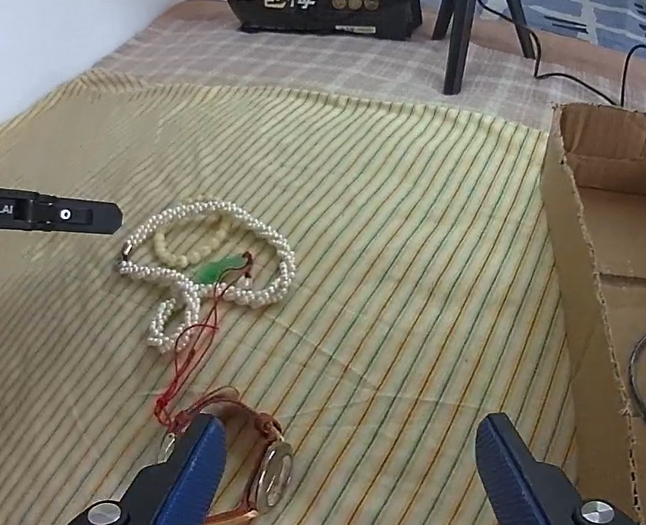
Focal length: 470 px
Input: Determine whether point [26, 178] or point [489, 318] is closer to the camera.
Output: point [489, 318]
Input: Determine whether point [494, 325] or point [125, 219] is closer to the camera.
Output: point [494, 325]
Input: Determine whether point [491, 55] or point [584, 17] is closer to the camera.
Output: point [491, 55]
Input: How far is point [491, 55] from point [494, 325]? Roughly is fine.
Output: 0.34 m
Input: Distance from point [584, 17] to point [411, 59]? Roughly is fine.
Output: 0.40 m
